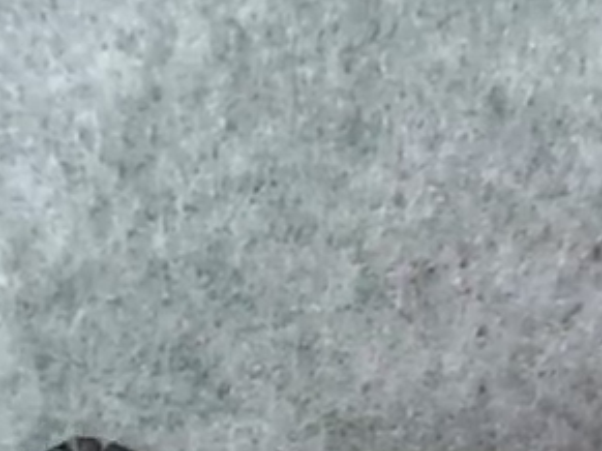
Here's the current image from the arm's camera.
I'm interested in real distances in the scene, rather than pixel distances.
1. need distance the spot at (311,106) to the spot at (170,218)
Approx. 1.0 in
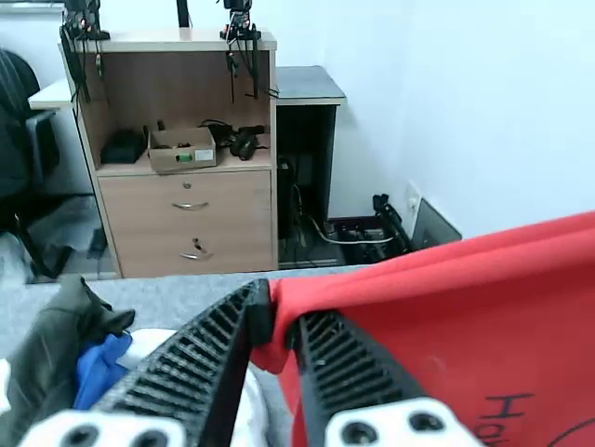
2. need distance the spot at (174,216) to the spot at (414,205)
Approx. 35.2 in
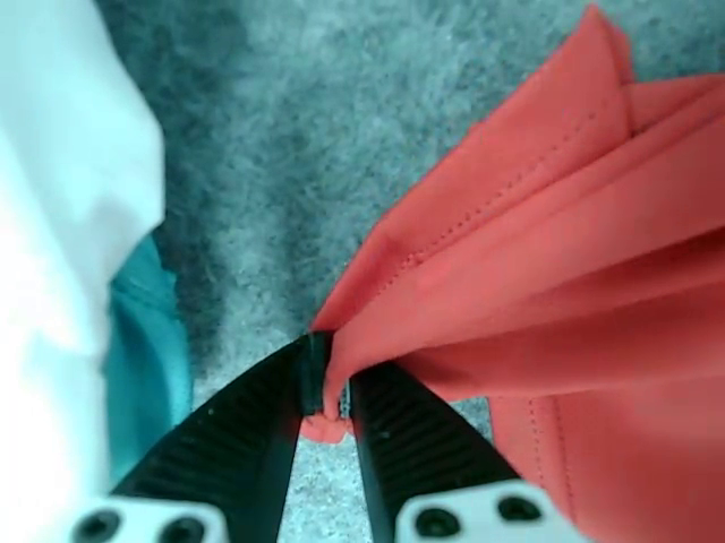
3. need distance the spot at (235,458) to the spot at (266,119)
Approx. 2.5 in
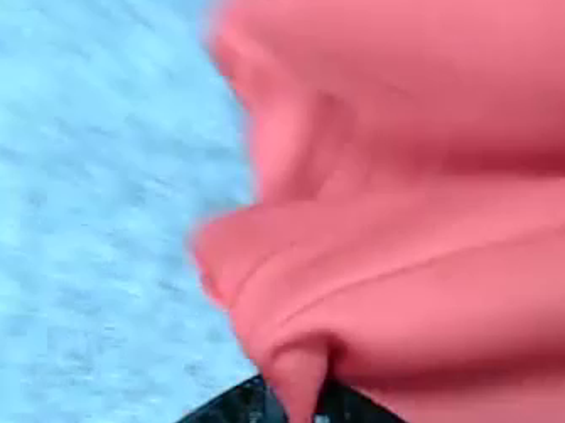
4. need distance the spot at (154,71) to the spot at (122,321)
Approx. 2.7 in
